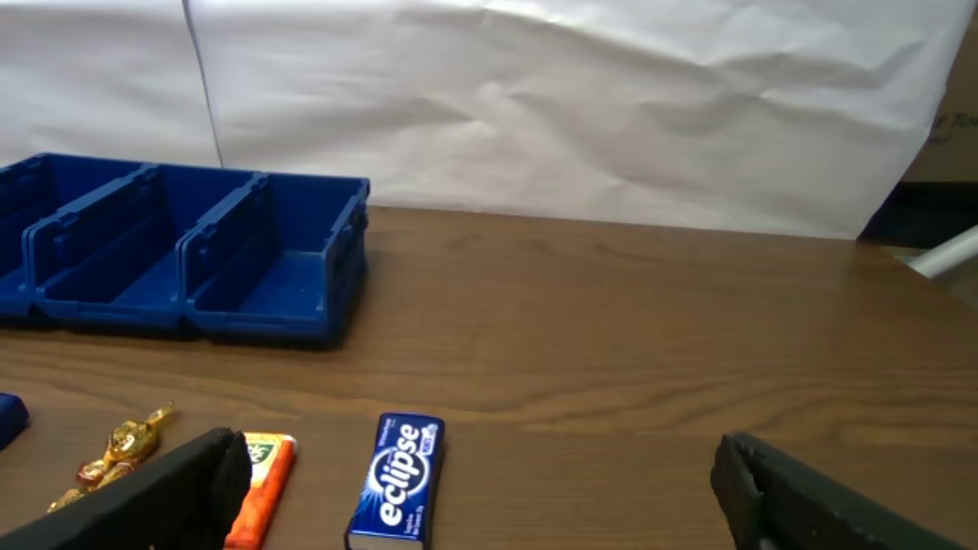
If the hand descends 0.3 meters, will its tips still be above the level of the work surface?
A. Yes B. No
B. No
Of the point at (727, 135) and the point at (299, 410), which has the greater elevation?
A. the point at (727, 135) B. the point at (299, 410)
A. the point at (727, 135)
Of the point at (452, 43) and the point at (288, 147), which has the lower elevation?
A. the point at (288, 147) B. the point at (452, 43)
A. the point at (288, 147)
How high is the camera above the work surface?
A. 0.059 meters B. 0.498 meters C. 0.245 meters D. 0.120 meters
C. 0.245 meters
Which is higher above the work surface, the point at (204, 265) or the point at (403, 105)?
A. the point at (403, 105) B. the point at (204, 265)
A. the point at (403, 105)
